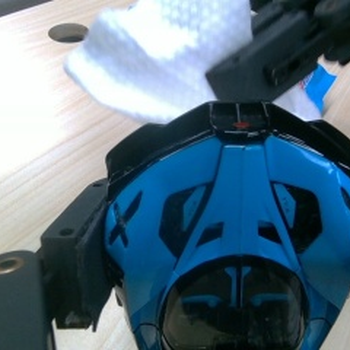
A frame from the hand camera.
<question>which of the spot at pixel (x=213, y=223) and the spot at pixel (x=221, y=47) does the camera see from farther away</question>
<answer>The spot at pixel (x=221, y=47)</answer>
<question>What's the depth of the spot at pixel (x=226, y=330) in this frame? Round it.</question>
<answer>~7 centimetres</answer>
<question>How far off is the cloth at (x=161, y=58) from the spot at pixel (x=226, y=330)? Round it.</question>
<answer>~8 centimetres</answer>
<question>The cloth at (x=161, y=58) nearer to the lens than the spot at pixel (x=30, y=137)? Reply YES or NO.</question>
<answer>YES</answer>
<question>Estimate the camera's range to the spot at pixel (x=302, y=196). Round it.</question>
<answer>~6 centimetres</answer>
<question>From the camera's point of view, how much farther is the spot at pixel (x=44, y=155) than the spot at pixel (x=338, y=331)? Round it.</question>
<answer>~8 centimetres</answer>
